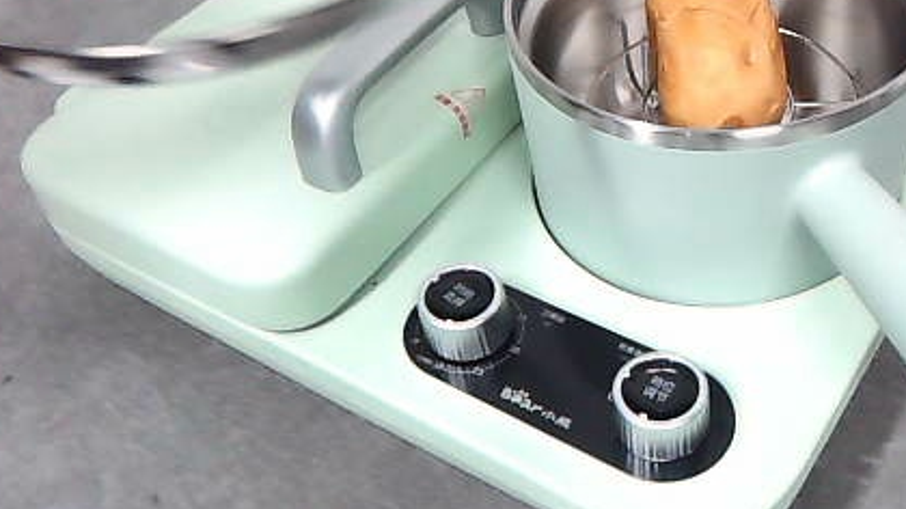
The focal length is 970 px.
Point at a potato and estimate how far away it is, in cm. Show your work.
Position in the image: (717, 29)
Opposite edges: (653, 39), (777, 23)
Size in pixels = √((777 − 653)² + (39 − 23)²) = 125 px
Real size ≈ 4.5 cm
Depth = focal length × real size / size in pixels = 970 × 4.5 / 125 = 34.9 cm
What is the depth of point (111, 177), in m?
0.40
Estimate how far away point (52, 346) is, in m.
0.46
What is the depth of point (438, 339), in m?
0.36
